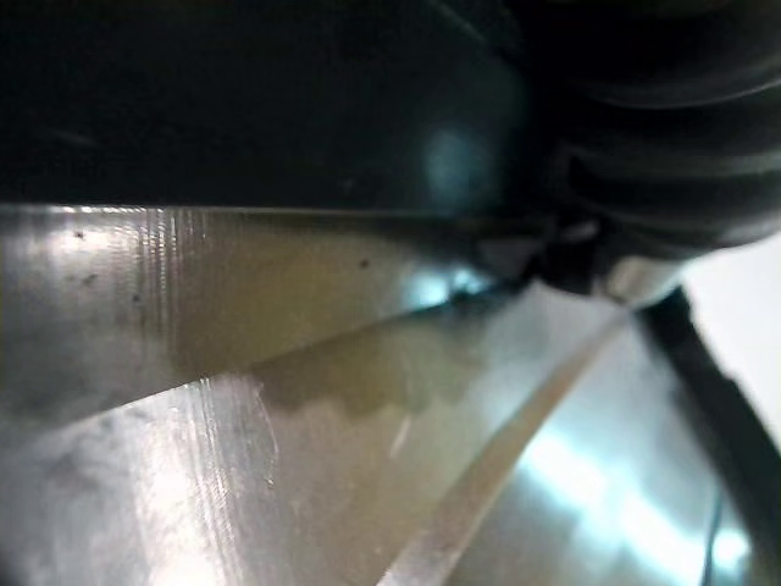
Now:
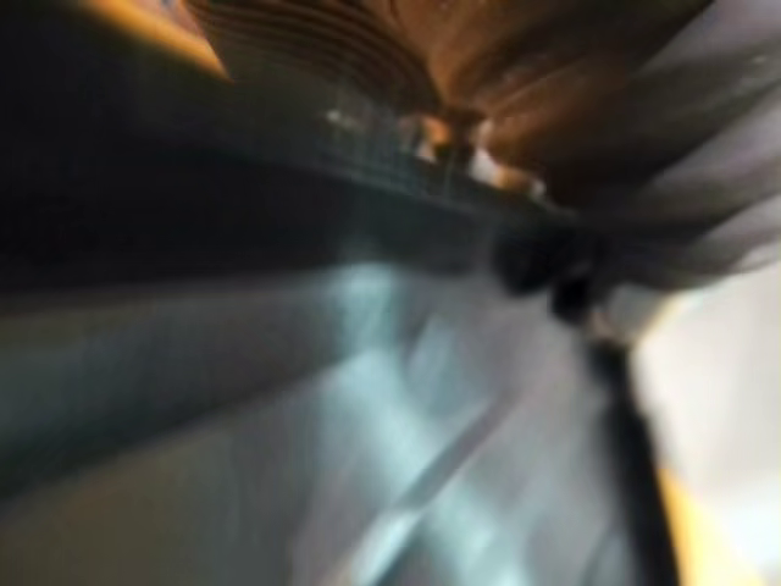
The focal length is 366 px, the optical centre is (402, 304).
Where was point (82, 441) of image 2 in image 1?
on the gripper
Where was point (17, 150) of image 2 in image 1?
on the gripper
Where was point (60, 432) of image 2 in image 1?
on the gripper
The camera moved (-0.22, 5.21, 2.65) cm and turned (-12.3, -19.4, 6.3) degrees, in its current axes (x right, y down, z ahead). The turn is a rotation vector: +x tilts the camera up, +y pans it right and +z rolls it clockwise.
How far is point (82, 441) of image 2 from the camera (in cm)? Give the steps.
In image 1: it moves with the camera, so can't triangulate
Estimated depth ≈ 4.4 cm
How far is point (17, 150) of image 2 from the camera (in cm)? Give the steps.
In image 1: it moves with the camera, so can't triangulate
Estimated depth ≈ 4.2 cm
